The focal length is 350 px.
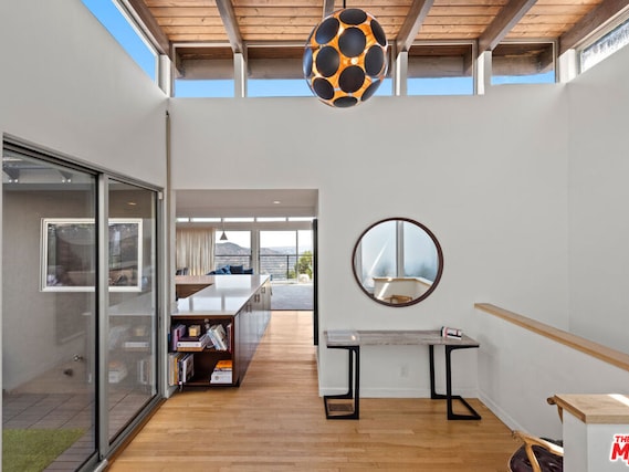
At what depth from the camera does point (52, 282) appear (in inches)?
81.4

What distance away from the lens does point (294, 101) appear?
362cm

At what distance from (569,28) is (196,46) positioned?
12.8ft

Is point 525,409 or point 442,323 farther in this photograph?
point 442,323

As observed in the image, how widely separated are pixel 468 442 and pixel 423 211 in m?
2.05

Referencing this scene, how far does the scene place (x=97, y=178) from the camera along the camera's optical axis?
2491 millimetres

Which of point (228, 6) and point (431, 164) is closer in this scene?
point (228, 6)

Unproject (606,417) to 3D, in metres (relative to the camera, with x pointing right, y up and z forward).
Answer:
(1.07, -0.66, 1.31)

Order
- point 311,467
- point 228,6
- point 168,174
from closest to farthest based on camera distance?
point 311,467, point 228,6, point 168,174

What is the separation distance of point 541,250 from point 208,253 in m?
9.24

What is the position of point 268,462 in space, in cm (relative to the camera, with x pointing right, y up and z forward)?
(-33, -163, 253)

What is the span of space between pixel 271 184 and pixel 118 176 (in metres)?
1.41

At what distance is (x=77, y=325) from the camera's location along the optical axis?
90.9 inches

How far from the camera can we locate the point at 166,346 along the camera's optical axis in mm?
3516

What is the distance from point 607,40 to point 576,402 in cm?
366

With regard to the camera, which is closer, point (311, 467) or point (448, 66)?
point (311, 467)

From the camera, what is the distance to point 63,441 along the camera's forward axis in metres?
2.20

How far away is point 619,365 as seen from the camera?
6.55 feet

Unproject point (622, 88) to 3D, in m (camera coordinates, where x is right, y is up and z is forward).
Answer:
(2.55, 1.22, 2.97)

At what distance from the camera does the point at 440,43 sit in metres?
3.82

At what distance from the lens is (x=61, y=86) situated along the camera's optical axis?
6.51 feet

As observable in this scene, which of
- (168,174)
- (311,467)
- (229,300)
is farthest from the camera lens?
(229,300)

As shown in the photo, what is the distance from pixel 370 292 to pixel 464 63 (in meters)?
2.70
